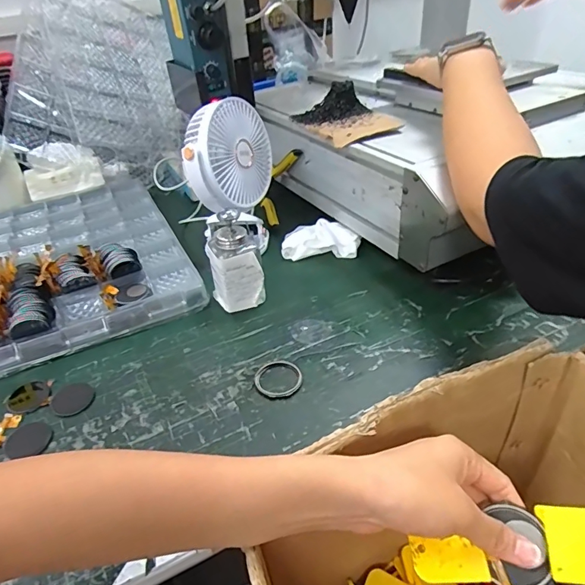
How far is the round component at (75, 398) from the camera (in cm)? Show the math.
Opposite edges: (52, 410), (93, 388)
Real span ≈ 4.7 cm
Apparent span = √((93 - 52)² + (410 - 388)²) = 47 px
Focal length ≈ 440 px
Distance from the camera = focal length · real span / apparent span = 440 · 4.7 / 47 = 44.0 cm
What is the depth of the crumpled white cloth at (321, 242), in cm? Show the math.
Opposite edges: (281, 243), (361, 239)
Real span ≈ 11.5 cm
Apparent span = √((361 - 281)² + (243 - 239)²) = 80 px
Distance from the camera = focal length · real span / apparent span = 440 · 11.5 / 80 = 63.2 cm
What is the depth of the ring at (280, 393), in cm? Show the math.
Opposite edges: (253, 379), (303, 379)
Real span ≈ 5.0 cm
Apparent span = 303 - 253 = 50 px
Distance from the camera = focal length · real span / apparent span = 440 · 5.0 / 50 = 44.0 cm
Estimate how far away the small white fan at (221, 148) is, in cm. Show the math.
Opposite edges: (226, 97), (226, 210)
Real span ≈ 16.1 cm
Apparent span = 210 - 97 = 113 px
Distance from the camera = focal length · real span / apparent span = 440 · 16.1 / 113 = 62.7 cm
